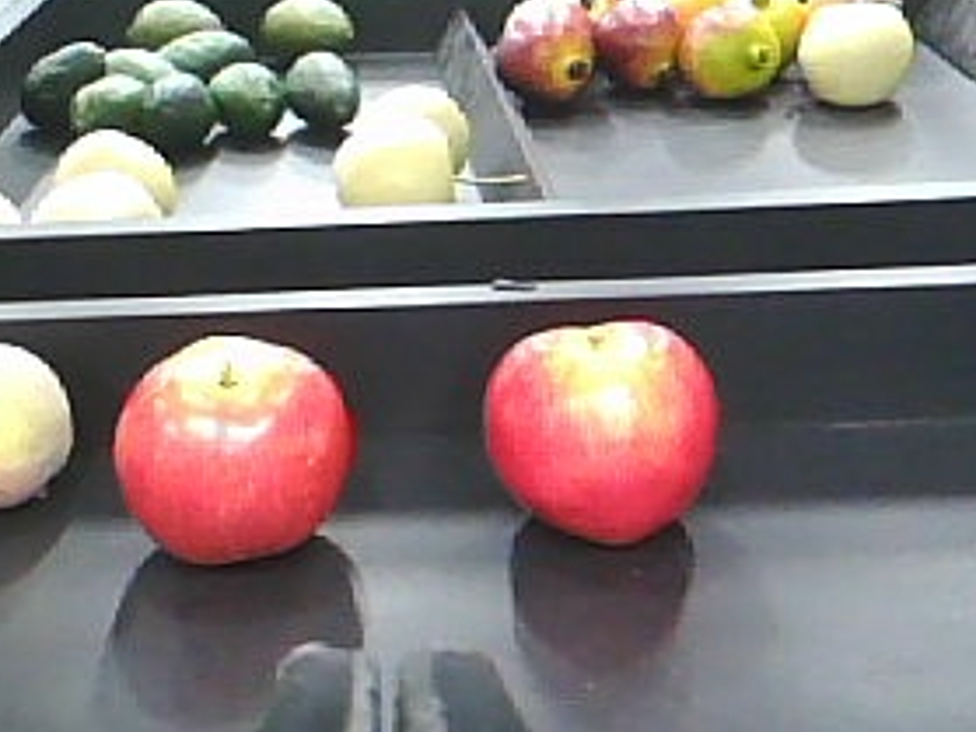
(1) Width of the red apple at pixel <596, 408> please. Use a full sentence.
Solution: The true width of the red apple at pixel <596, 408> is 9.5 centimeters.
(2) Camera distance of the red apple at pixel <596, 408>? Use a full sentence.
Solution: Looking through the camera, the red apple at pixel <596, 408> is about 68.7 centimeters away.
